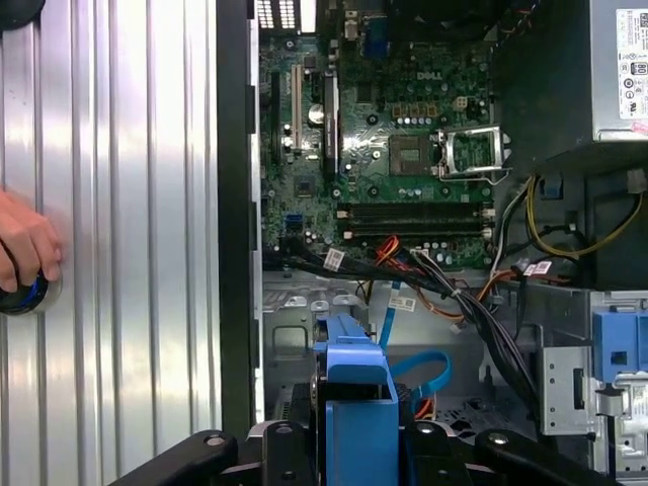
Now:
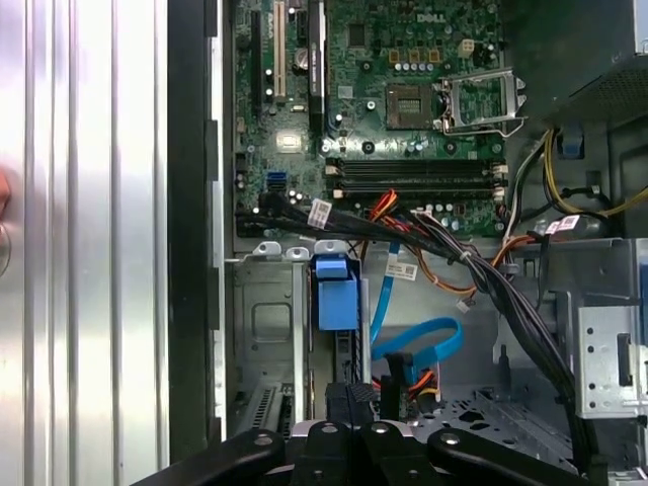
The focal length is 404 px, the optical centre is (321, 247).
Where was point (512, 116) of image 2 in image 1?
[499, 168]
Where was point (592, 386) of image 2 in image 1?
[553, 409]
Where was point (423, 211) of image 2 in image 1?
[421, 249]
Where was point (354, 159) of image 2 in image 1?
[362, 202]
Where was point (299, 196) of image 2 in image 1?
[314, 236]
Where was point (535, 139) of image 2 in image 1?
[520, 182]
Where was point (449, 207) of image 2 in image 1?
[443, 244]
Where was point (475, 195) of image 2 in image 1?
[466, 234]
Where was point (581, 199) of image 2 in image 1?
[559, 235]
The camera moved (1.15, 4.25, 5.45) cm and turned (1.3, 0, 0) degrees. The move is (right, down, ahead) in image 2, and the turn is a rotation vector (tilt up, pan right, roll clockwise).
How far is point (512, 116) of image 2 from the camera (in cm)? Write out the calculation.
Same point in image 1: (499, 168)
Lens distortion: small
Corrected for the turn = (499, 168) rotated by (-1.3, 0, 0) degrees = (498, 177)
Disparity in y = 177 - 116 = 61 px
Pixels from centre = 177 - 247 = -70 px
Depth = (focal length * move down - pixels from centre * move ahead) / disparity = (404 * 4.25 - (-70) * 5.45) / 61 = (1717 - (-381.5)) / 61 = 2098.5 / 61 = 34.4 cm
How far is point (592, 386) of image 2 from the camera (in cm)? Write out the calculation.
Same point in image 1: (553, 409)
Lens distortion: small
Corrected for the turn = (553, 409) rotated by (-1.3, 0, 0) degrees = (555, 420)
Disparity in x = 555 - 592 = -37 px
Pixels from centre = 555 - 321 = 234 px
Depth = (focal length * move right - pixels from centre * move ahead) / disparity = (404 * 1.15 - 234 * 5.45) / (-37) = (464.6 - 1275.3) / (-37) = -810.7 / (-37) = 21.9 cm
